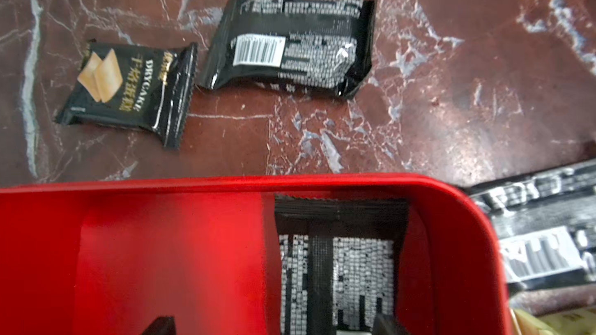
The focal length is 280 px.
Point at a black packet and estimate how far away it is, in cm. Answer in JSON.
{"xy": [288, 44], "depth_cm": 13.6}
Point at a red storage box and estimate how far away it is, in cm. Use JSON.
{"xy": [72, 261], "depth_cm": 15.2}
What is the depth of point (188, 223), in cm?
14.7
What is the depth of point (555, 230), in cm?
10.4
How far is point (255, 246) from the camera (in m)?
0.139
